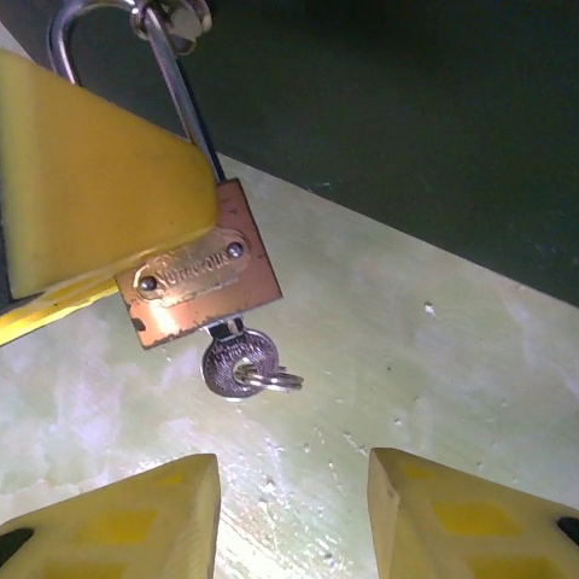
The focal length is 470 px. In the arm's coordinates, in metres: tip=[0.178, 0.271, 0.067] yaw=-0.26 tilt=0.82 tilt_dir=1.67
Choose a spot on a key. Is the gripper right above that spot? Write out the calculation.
Key: at (241, 363)
Going straight down, the gripper lands at: (358, 463)
Offset right in the image ~ -0.009 m
Offset up in the image ~ 0.022 m
Image right, in the arm's axes = (cos(yaw), sin(yaw)) = (cos(-0.26), sin(-0.26)) = (0.966, -0.257)
Image up, in the arm's axes = (-sin(yaw), cos(yaw)) = (0.257, 0.966)
Move = offset right * image right + offset up * image up = -0.009 * (0.966, -0.257) + 0.022 * (0.257, 0.966) = (-0.003, 0.024) m
Goal = tip + move = (0.178, 0.271) + (-0.003, 0.024) = (0.175, 0.295) m
Distance to move = sqrt((-0.003)**2 + 0.024**2) = 0.024 m
Lined up (within 0.02 m)? 0.024 >= 0.02, so no
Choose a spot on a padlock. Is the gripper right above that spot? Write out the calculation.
Padlock: at (203, 284)
Going straight down, the gripper lands at: (358, 463)
Offset right in the image ~ -0.010 m
Offset up in the image ~ 0.035 m
Image right, in the arm's axes = (cos(yaw), sin(yaw)) = (cos(-0.26), sin(-0.26)) = (0.966, -0.257)
Image up, in the arm's axes = (-sin(yaw), cos(yaw)) = (0.257, 0.966)
Move = offset right * image right + offset up * image up = -0.010 * (0.966, -0.257) + 0.035 * (0.257, 0.966) = (-0.001, 0.036) m
Goal = tip + move = (0.178, 0.271) + (-0.001, 0.036) = (0.177, 0.307) m
Distance to move = sqrt((-0.001)**2 + 0.036**2) = 0.036 m
Lined up (within 0.02 m)? 0.036 >= 0.02, so no
